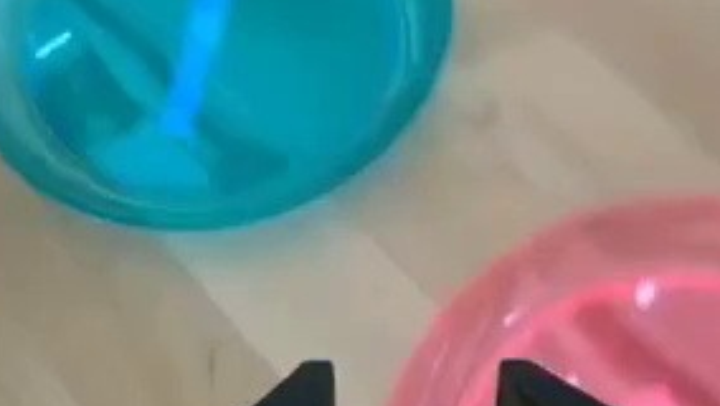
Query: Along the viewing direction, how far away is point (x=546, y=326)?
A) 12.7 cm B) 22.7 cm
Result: B
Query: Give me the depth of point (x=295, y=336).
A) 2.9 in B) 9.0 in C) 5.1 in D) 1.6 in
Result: B
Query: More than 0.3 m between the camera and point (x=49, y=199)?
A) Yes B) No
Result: B
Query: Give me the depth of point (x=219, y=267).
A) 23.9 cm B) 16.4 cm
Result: A
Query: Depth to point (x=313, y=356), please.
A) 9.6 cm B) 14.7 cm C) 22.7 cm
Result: C
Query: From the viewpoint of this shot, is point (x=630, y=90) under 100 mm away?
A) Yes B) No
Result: B
